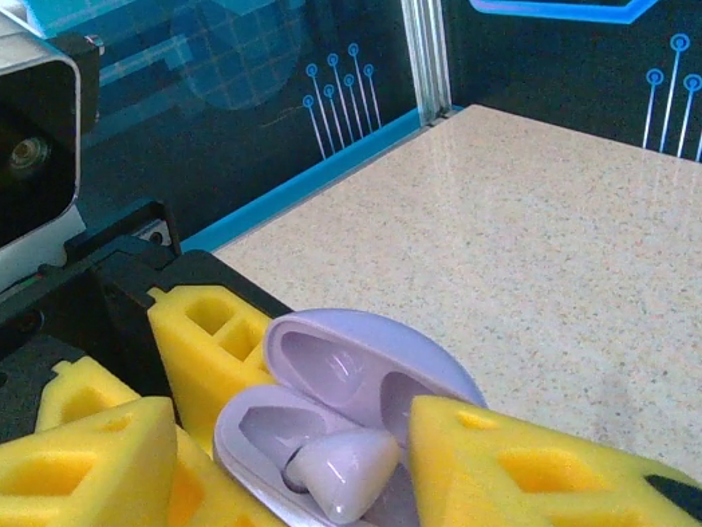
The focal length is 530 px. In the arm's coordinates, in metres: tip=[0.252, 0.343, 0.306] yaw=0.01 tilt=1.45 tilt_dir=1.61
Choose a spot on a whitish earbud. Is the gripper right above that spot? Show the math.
Whitish earbud: at (344, 470)
Going straight down, the gripper lands at: (301, 446)
Error right in the image ≈ 0.009 m
Error up in the image ≈ -0.010 m
Image right, in the arm's axes = (cos(yaw), sin(yaw)) = (cos(0.01), sin(0.01)) = (1.000, 0.010)
Image up, in the arm's axes = (-sin(yaw), cos(yaw)) = (-0.010, 1.000)
Move = error right · image right + error up · image up = 0.009 · (1.000, 0.010) + (-0.010) · (-0.010, 1.000) = (0.009, -0.010) m
Target = tip + move = (0.252, 0.343) + (0.009, -0.010) = (0.261, 0.333) m
Distance to move = √(0.009² + (-0.010)²) = 0.013 m
Lined up (within 0.02 m)? 0.013 < 0.02, so yes
